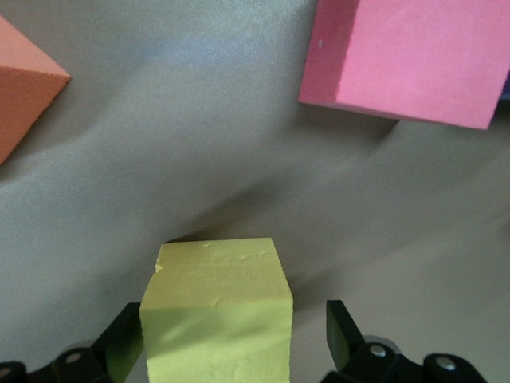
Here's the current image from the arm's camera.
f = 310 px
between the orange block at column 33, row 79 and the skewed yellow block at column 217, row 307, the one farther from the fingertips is the orange block.
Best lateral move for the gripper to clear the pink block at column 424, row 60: left.
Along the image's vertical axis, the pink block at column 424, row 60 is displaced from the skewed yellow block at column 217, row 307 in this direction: up.
